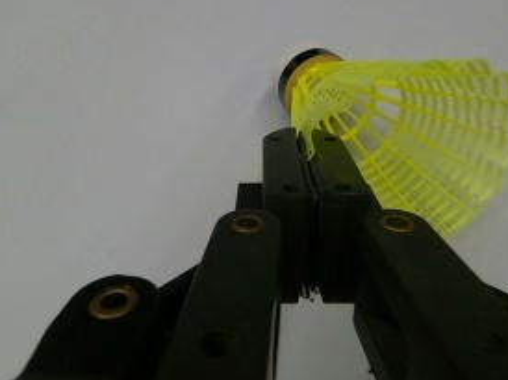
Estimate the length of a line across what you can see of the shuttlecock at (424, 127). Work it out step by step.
Physical size ≈ 7.3 cm
Edge pixels: (303, 62), (505, 171)
Size in pixels = √((505 − 303)² + (171 − 62)²) = 230 px
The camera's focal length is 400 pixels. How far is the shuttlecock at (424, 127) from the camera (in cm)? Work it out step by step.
Distance = focal length × physical size / size in pixels = 400 × 7.3 / 230 = 12.7 cm
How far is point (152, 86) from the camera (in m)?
0.175
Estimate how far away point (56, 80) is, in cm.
18.7
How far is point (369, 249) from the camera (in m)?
0.072
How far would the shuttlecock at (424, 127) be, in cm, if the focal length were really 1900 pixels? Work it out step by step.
Distance = focal length × physical size / size in pixels = 1900 × 7.3 / 230 = 60.3 cm
